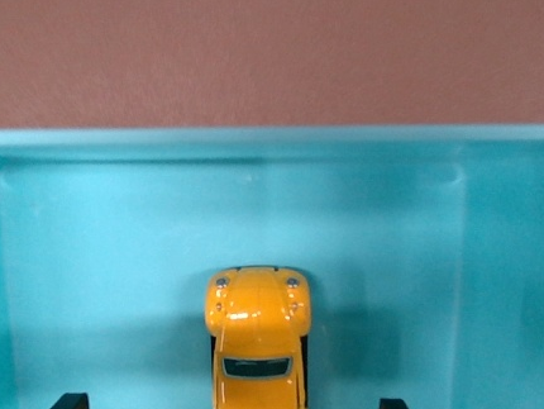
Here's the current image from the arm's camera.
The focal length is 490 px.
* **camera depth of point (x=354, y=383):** 0.245 metres
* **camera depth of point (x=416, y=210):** 0.237 metres
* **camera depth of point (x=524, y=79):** 0.233 metres
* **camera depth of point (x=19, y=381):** 0.245 metres
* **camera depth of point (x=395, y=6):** 0.230 metres
